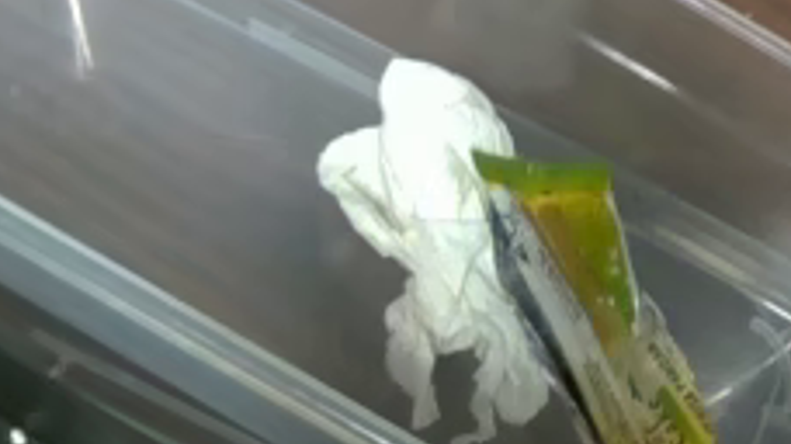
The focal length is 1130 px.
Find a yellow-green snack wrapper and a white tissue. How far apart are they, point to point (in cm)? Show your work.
Yellow-green snack wrapper: pixel (553, 213), depth ≈ 31.1 cm
White tissue: pixel (397, 175), depth ≈ 31.1 cm
Offset in the image plane ≈ 4.4 cm
Depth offset = 31.1 - 31.1 = 0.0 cm
Straight-line distance = √(offset in the image plane² + depth offset²) = √(4.4² + 0.0²) = 4.4 cm
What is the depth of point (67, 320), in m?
0.304
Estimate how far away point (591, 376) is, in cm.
29.6
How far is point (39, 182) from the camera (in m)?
0.329
